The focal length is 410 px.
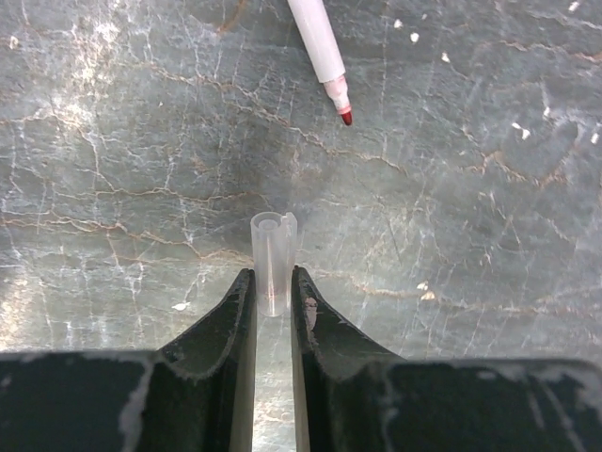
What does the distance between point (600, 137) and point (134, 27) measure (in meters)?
0.176

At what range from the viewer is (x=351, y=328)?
9.1 centimetres

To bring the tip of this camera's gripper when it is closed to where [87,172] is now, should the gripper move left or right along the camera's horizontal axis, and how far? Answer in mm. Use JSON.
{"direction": "left", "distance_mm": 62}

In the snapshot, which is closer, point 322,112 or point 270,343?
point 322,112

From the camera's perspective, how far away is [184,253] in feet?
0.506

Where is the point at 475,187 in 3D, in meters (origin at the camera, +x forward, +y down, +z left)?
(0.166, -0.015, -0.069)

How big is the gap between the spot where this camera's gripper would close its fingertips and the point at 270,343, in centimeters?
4.9

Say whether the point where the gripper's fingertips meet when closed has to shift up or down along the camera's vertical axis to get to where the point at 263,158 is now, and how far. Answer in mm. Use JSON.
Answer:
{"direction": "up", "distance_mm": 43}

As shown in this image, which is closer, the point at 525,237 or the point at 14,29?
the point at 14,29

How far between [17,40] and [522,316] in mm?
236

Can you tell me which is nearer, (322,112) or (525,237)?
(322,112)

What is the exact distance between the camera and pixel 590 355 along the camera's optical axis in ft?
0.769

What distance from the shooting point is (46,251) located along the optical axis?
14.2 cm

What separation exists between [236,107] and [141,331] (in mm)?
101

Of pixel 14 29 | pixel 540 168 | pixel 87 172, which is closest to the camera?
pixel 14 29

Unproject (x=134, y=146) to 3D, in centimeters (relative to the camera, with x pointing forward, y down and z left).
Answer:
(13.2, -2.6, 5.5)

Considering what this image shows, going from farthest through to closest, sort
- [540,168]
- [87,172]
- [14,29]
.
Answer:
1. [540,168]
2. [87,172]
3. [14,29]

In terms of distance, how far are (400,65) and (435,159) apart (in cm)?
3.9

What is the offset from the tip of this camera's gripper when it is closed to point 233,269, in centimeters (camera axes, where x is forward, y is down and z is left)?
(1.3, -0.2, 1.7)

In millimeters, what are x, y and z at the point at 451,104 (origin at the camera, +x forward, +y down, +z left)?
(147, -43, -53)

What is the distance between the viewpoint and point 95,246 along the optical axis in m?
0.145

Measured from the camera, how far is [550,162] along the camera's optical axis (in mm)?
167

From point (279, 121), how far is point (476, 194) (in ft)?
0.284

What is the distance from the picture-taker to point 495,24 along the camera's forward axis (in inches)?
5.39

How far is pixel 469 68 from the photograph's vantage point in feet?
0.467

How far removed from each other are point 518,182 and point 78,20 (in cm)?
16.7

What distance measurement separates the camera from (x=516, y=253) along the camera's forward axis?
0.615 feet
